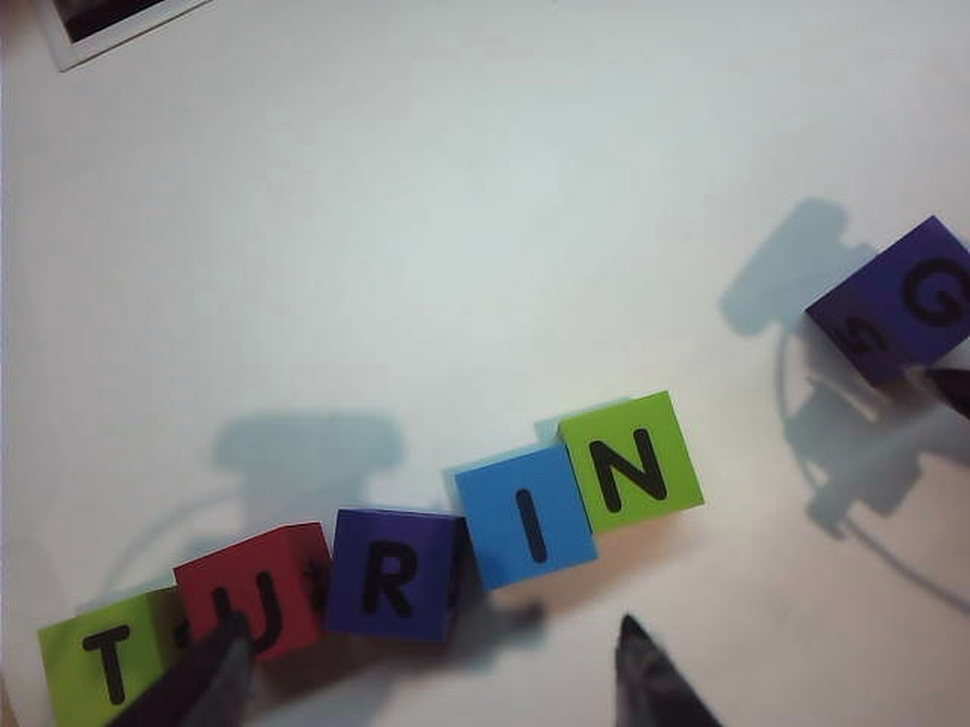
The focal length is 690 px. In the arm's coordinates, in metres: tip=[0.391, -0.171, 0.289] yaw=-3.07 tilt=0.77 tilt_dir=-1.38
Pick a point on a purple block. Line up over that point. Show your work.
Purple block: pixel (396, 559)
Where the gripper would land: (526, 581)
Offset right in the image ~ -0.055 m
Offset up in the image ~ 0.008 m
Image right, in the arm's axes = (cos(yaw), sin(yaw)) = (cos(-3.07), sin(-3.07)) = (-0.997, -0.072)
Image up, in the arm's axes = (-sin(yaw), cos(yaw)) = (0.072, -0.997)
Move = offset right * image right + offset up * image up = -0.055 * (-0.997, -0.072) + 0.008 * (0.072, -0.997) = (0.055, -0.004) m
New position = tip + move = (0.391, -0.171) + (0.055, -0.004) = (0.446, -0.175) m
Distance to move = sqrt(0.055**2 + (-0.004)**2) = 0.055 m
Lined up before the move (within 0.02 m)? 0.055 >= 0.02, so no
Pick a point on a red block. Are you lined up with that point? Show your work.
Red block: pixel (270, 576)
Where the gripper would land: (526, 581)
Offset right in the image ~ -0.099 m
Offset up in the image ~ 0.000 m
Image right, in the arm's axes = (cos(yaw), sin(yaw)) = (cos(-3.07), sin(-3.07)) = (-0.997, -0.072)
Image up, in the arm's axes = (-sin(yaw), cos(yaw)) = (0.072, -0.997)
Move = offset right * image right + offset up * image up = -0.099 * (-0.997, -0.072) + 0.000 * (0.072, -0.997) = (0.099, 0.007) m
New position = tip + move = (0.391, -0.171) + (0.099, 0.007) = (0.490, -0.164) m
Distance to move = sqrt(0.099**2 + 0.007**2) = 0.099 m
Lined up (within 0.02 m)? 0.099 >= 0.02, so no
